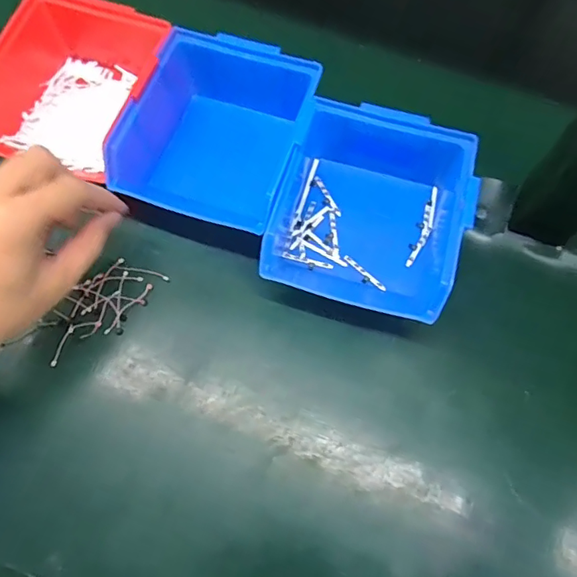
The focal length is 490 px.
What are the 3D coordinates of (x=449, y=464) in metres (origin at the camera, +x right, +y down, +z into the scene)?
(0.106, 0.116, 0.326)

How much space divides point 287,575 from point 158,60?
36.0 cm

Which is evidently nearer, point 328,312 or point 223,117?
point 328,312

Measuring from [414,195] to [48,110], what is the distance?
0.999 ft

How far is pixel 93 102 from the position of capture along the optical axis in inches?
16.40

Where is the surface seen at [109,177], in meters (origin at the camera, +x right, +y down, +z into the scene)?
(-0.127, -0.079, 0.350)

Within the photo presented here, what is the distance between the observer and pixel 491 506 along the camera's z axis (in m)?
0.317

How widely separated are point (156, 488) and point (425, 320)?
204 mm

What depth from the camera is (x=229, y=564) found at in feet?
1.000

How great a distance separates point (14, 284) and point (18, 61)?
0.216m

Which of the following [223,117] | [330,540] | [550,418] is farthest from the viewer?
[223,117]

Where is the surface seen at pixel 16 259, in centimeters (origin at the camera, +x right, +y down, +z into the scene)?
(-14.7, -1.6, 26.7)

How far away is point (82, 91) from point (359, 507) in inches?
15.43

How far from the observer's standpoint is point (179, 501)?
12.37 inches

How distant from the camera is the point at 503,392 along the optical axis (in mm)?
347

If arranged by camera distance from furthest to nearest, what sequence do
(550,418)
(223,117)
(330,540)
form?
(223,117)
(550,418)
(330,540)

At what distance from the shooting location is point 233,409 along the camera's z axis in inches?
13.21

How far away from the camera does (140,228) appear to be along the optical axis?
0.388 m

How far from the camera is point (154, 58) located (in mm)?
358

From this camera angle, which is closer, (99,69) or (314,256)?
(314,256)

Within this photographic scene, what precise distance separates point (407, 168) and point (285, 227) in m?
0.113

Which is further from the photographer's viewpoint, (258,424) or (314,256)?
(314,256)

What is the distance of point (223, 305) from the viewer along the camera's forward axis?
1.179 ft
